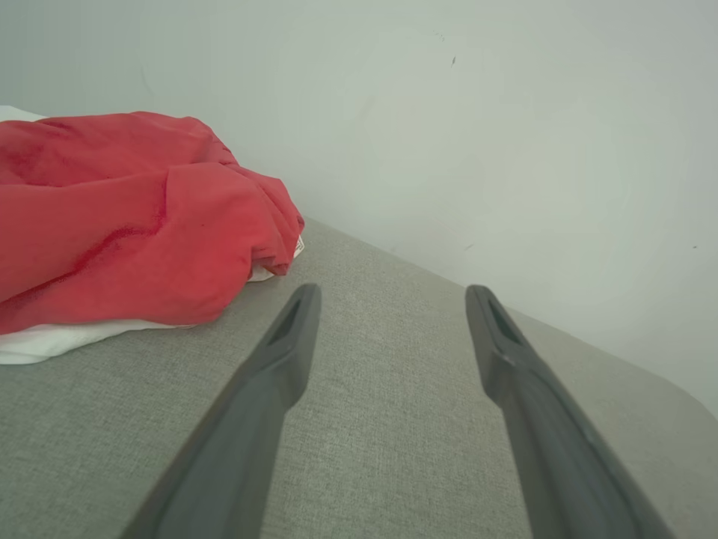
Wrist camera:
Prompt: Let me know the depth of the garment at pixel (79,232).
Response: 0.193m

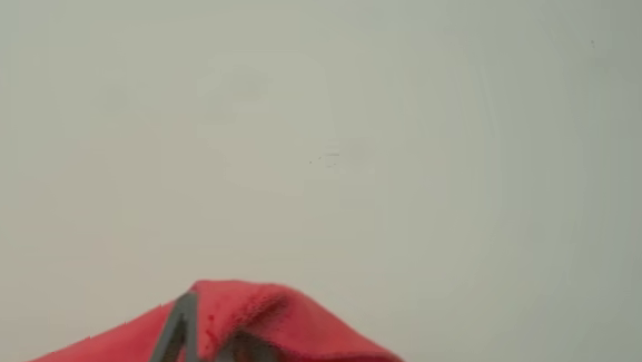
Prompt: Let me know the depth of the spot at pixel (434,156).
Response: 0.208m

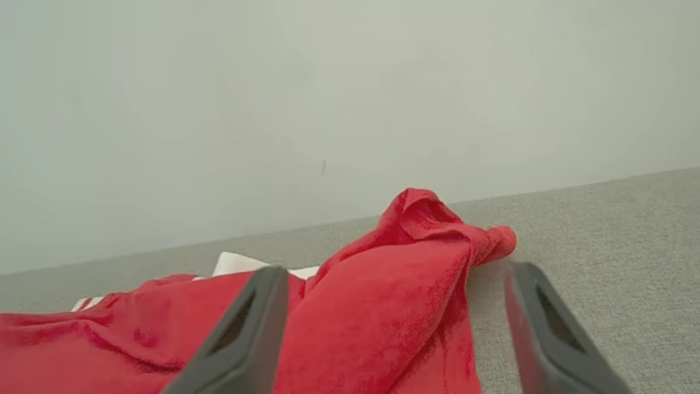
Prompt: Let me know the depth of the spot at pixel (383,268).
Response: 0.280m

